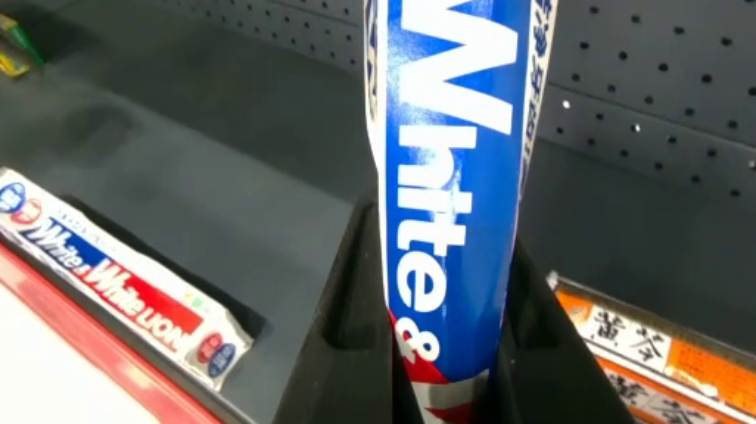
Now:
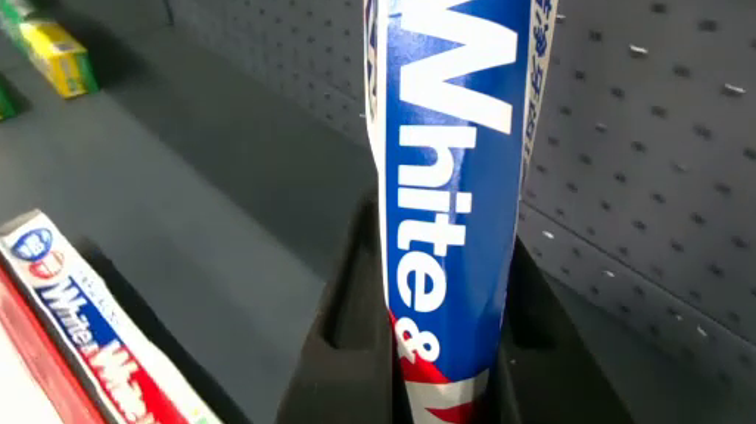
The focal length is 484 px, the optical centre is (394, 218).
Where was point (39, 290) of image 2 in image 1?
[24, 233]
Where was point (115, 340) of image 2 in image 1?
[105, 259]
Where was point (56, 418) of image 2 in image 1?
[76, 356]
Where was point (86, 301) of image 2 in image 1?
[70, 233]
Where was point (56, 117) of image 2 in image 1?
[9, 96]
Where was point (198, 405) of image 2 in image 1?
[190, 290]
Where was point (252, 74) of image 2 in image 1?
[192, 16]
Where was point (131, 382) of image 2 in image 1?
[126, 287]
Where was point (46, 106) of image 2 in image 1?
out of view
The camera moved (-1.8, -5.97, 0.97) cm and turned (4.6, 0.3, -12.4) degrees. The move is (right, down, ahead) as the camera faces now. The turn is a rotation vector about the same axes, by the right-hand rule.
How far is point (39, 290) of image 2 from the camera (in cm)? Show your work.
Match in image 1: (24, 233)
Lens distortion: small
Corrected for the turn = (24, 233) rotated by (-4.6, -0.3, 12.4) degrees = (22, 191)
Disparity in y = 191 - 290 = -99 px
Pixels from centre = 191 - 218 = -27 px
Depth = (focal length * move down - pixels from centre * move ahead) / disparity = (484 * (-5.97) - (-27) * 0.97) / (-99) = (-2889.48 - (-26.19)) / (-99) = -2863.29 / (-99) = 28.9 cm
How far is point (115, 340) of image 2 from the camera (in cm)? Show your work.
Match in image 1: (105, 259)
Lens distortion: small
Corrected for the turn = (105, 259) rotated by (-4.6, -0.3, 12.4) degrees = (94, 234)
Disparity in y = 234 - 340 = -106 px
Pixels from centre = 234 - 218 = 16 px
Depth = (focal length * move down - pixels from centre * move ahead) / disparity = (484 * (-5.97) - 16 * 0.97) / (-106) = (-2889.48 - 15.52) / (-106) = -2905 / (-106) = 27.4 cm
